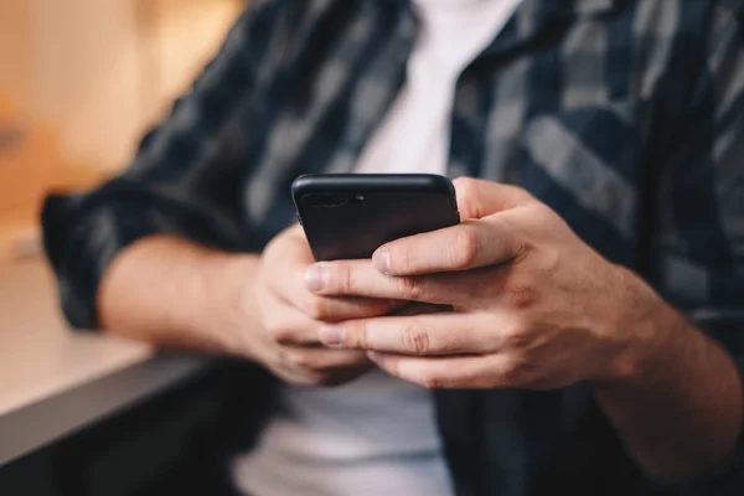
The camera's distance to the spot at pixel column 542, row 300 comes out to 17.8 inches.
Of the two, the spot at pixel column 439, row 278 and the spot at pixel column 65, row 386, the one nearest the camera is the spot at pixel column 439, row 278.
Measured from the camera, the spot at pixel column 706, row 195 sits behind the black smartphone at column 370, row 210 by 7.7 inches.
The straight-line distance between the spot at pixel column 706, row 195 and the black smartphone at column 370, row 210 is 12.2 inches.
The 3D distance between the spot at pixel column 65, row 386 and the spot at pixel column 439, row 278 comes to 10.6 inches.
